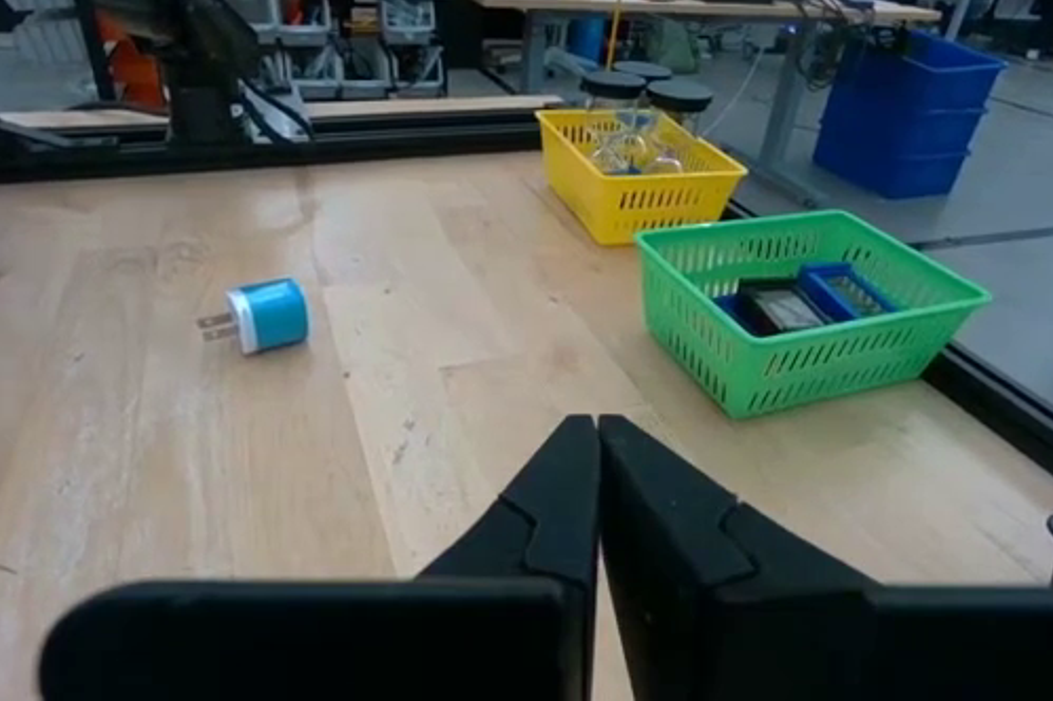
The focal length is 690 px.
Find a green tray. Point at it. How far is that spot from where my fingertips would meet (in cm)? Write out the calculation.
Where the fingertips would meet: pixel (593, 445), depth ≈ 10.9 cm
Green tray: pixel (764, 374), depth ≈ 31.5 cm
Forward = object depth - fingertip depth = 31.5 - 10.9 = 20.6 cm
Right of the fingertips ≈ 9.8 cm
Down from the fingertips ≈ 0.3 cm
Total distance = √(forward² + right² + down²) = √(20.6² + 9.8² + 0.3²) = 22.8 cm
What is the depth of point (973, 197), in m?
2.899
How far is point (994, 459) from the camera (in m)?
0.323
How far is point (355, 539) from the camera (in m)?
0.262
